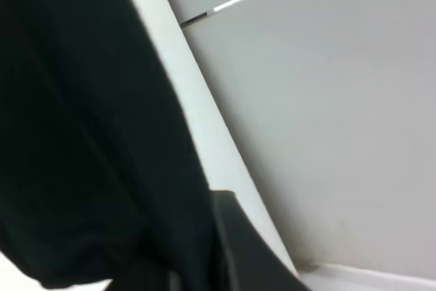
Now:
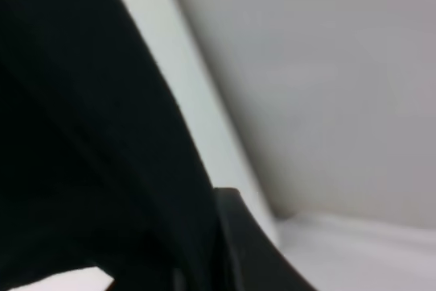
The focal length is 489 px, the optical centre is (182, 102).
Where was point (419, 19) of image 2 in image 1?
[402, 91]
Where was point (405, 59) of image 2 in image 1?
[395, 122]
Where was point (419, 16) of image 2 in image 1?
[402, 89]
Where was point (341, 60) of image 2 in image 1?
[347, 122]
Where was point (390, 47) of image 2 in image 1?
[383, 113]
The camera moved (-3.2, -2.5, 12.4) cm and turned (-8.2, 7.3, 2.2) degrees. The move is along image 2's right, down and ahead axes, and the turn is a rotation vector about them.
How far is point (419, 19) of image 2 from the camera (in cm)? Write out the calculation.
Match in image 1: (402, 91)
Lens distortion: small
Corrected for the turn = (402, 91) rotated by (8.2, -7.3, -2.2) degrees = (331, 15)
Shift in x = 331 − 419 = -88 px
Pixels from centre = 331 − 182 = 149 px
Depth = (focal length × move right − pixels from centre × move ahead) / shift = (489 × (-3.2) − 149 × 12.4) / (-88) = (-1564.8 − 1847.6) / (-88) = -3412.4 / (-88) = 38.8 cm
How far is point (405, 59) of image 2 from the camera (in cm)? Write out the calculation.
Match in image 1: (395, 122)
Lens distortion: small
Corrected for the turn = (395, 122) rotated by (8.2, -7.3, -2.2) degrees = (325, 46)
Shift in x = 325 − 405 = -80 px
Pixels from centre = 325 − 182 = 143 px
Depth = (focal length × move right − pixels from centre × move ahead) / shift = (489 × (-3.2) − 143 × 12.4) / (-80) = (-1564.8 − 1773.2) / (-80) = -3338 / (-80) = 41.7 cm
